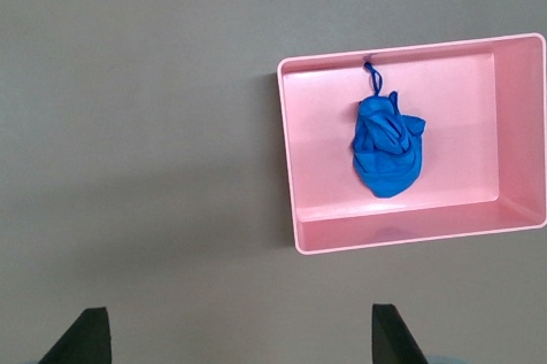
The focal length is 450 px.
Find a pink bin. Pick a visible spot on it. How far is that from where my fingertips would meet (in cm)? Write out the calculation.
Where the fingertips would meet: at (241, 314), depth ~ 16.4 cm
Pink bin: at (478, 92), depth ~ 61.9 cm
Forward = object depth - fingertip depth = 61.9 - 16.4 = 45.5 cm
Right of the fingertips ~ 30.2 cm
Down from the fingertips ~ -14.3 cm
Straight-line distance = sqrt(forward**2 + right**2 + down**2) = sqrt(45.5**2 + 30.2**2 + (-14.3)**2) = 56.5 cm
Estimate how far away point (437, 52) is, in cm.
60.1
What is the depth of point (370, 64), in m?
0.605
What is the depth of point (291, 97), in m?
0.615
